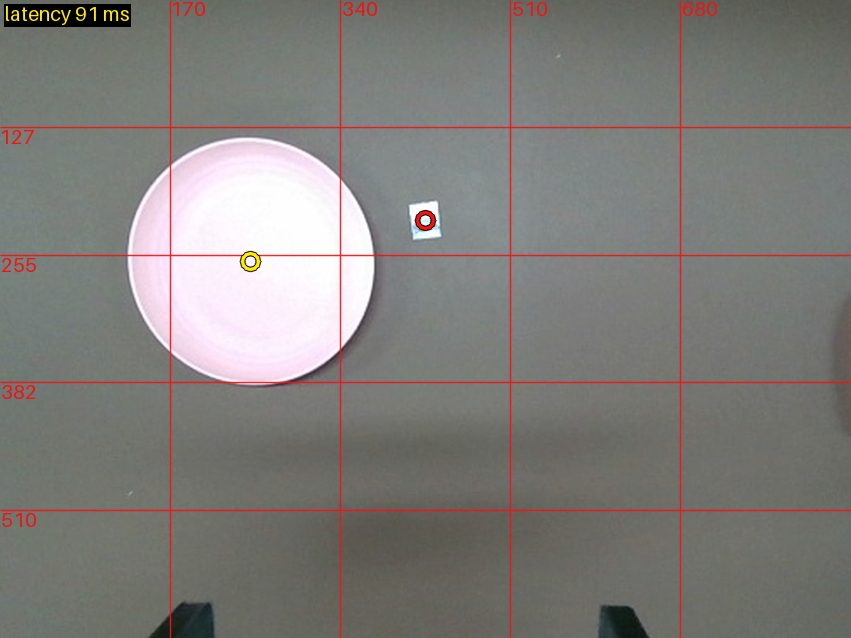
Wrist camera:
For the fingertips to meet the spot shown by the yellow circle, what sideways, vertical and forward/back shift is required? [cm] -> 15.7 centimeters to the left, 12.2 centimeters up, 39.0 centimeters forward
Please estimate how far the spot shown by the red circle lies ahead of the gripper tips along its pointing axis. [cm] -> 40.0 centimeters
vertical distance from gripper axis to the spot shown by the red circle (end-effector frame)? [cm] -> 15.6 centimeters up
